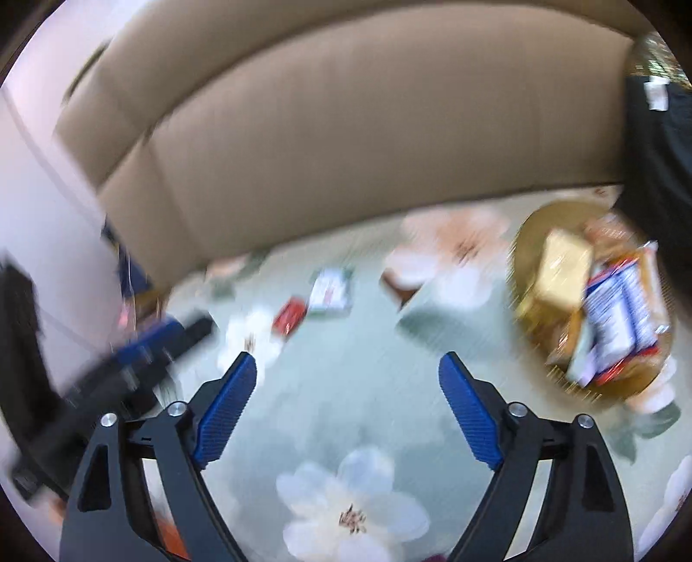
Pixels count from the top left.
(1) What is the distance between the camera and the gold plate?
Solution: 278 millimeters
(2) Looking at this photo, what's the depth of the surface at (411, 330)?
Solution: 338 millimeters
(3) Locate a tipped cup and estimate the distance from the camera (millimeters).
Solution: Tipped cup not found
